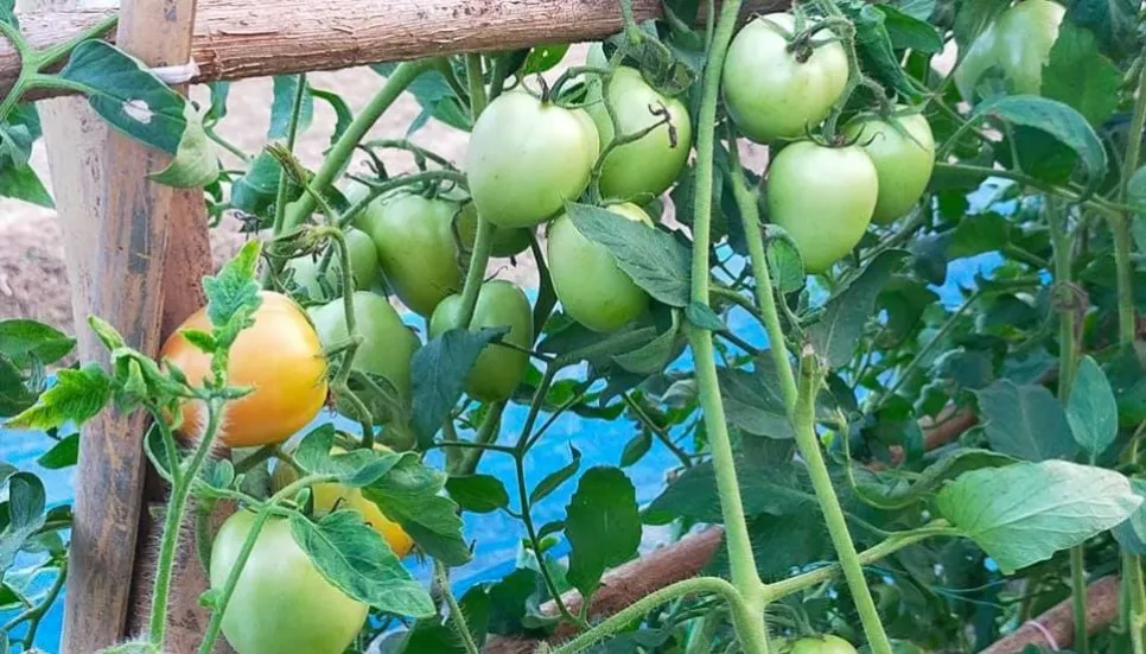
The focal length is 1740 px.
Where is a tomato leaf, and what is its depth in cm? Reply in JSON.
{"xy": [361, 563], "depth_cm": 58.7}
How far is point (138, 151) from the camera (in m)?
0.64
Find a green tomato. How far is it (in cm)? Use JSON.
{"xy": [645, 152], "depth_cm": 76.4}
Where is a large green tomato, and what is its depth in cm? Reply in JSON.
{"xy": [528, 158], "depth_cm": 72.4}
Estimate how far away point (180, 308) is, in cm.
67.9
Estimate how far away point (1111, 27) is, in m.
0.89
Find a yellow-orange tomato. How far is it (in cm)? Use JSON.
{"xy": [261, 369], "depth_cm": 65.3}
